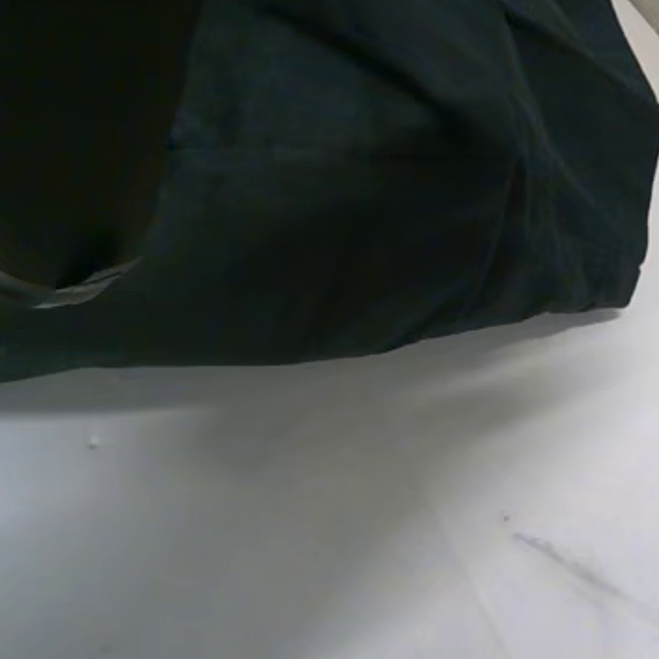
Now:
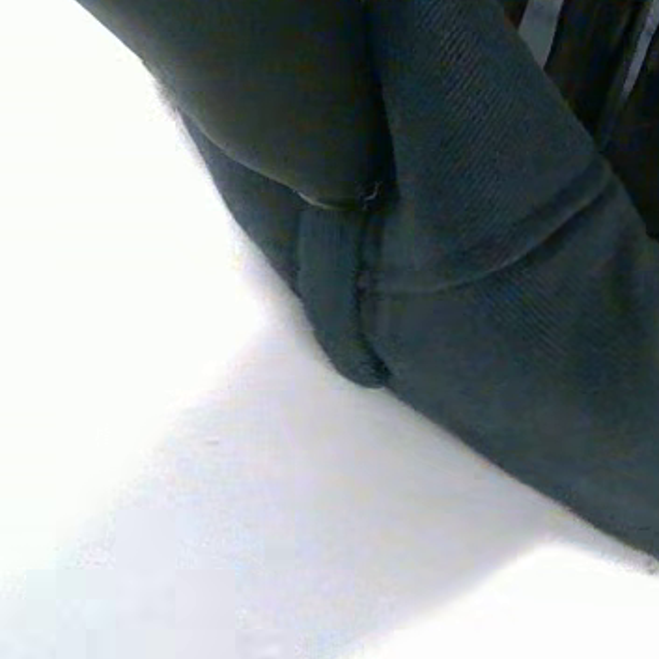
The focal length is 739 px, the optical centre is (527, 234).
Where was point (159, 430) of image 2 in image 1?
out of view
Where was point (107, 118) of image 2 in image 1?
out of view
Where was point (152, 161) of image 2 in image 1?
out of view
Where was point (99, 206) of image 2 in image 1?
out of view
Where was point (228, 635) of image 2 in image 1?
out of view
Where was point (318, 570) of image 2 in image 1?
out of view
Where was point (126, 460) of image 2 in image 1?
out of view
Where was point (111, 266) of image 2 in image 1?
out of view
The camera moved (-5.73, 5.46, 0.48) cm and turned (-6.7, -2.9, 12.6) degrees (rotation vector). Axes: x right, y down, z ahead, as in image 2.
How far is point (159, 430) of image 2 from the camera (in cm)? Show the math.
Match in image 1: out of view, so can't triangulate
Depth by eye ~ 10.6 cm
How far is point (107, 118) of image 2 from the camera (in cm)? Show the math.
Match in image 1: out of view, so can't triangulate
Depth by eye ~ 14.0 cm
